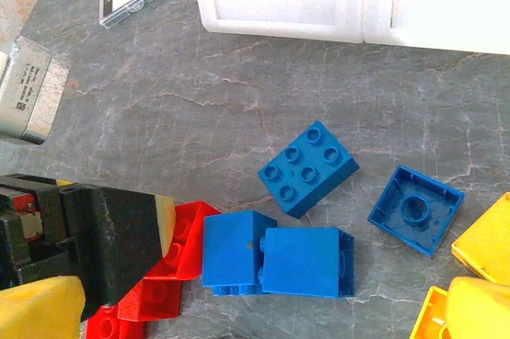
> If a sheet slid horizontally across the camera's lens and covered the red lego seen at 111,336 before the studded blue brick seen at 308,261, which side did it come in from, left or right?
left
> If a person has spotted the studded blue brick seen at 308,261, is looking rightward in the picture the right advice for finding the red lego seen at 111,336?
no
